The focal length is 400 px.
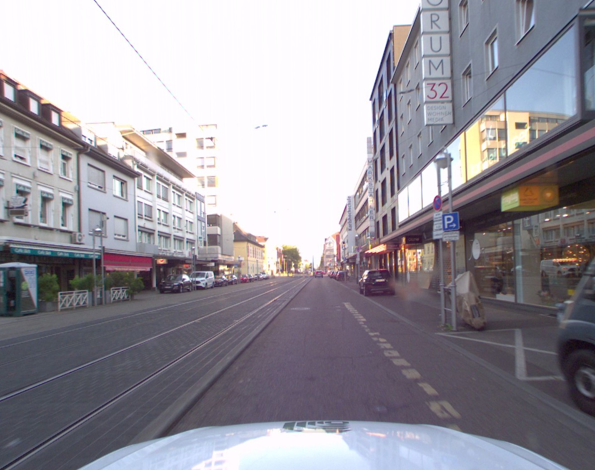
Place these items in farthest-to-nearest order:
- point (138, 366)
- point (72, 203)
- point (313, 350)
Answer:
1. point (72, 203)
2. point (313, 350)
3. point (138, 366)

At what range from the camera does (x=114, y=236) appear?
110ft

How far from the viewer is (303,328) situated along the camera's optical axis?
10.5m

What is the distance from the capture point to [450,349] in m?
7.39

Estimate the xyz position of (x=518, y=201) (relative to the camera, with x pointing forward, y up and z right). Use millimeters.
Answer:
(10287, 836, 5679)

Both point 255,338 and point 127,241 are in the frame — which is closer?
point 255,338

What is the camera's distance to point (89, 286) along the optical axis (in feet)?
73.8

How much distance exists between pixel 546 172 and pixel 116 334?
1100cm

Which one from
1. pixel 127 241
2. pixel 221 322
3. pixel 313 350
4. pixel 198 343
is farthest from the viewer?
pixel 127 241

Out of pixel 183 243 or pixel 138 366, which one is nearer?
pixel 138 366

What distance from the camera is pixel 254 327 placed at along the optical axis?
33.8 feet

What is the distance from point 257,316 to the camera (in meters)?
13.1

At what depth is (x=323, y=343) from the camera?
8.23 metres

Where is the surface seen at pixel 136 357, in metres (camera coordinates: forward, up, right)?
(7.05, -2.13, -2.82)

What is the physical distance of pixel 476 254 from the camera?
16485mm

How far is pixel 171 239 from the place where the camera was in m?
46.1

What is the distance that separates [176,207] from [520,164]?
44024mm

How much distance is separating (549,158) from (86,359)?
982 cm

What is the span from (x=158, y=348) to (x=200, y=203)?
2030 inches

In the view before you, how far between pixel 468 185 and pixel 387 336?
29.5 feet

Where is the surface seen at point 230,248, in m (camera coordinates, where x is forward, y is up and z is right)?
(75.49, -2.64, -12.24)

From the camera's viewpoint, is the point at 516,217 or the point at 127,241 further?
the point at 127,241

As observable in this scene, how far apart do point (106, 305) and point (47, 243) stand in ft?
14.6
